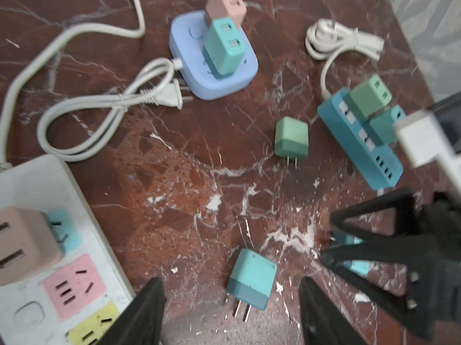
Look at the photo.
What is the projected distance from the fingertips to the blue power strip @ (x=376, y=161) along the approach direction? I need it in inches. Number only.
9.7
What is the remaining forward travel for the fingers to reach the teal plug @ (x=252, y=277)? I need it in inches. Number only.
3.8
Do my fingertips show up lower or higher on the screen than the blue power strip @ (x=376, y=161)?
lower
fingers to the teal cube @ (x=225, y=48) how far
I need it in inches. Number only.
8.2
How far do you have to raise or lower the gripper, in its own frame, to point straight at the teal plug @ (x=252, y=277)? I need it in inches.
down: 4.6
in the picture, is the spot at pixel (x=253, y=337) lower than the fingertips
yes
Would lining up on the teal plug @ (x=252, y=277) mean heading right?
yes
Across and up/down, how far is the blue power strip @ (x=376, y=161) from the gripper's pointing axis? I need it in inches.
right: 8.9, down: 2.6
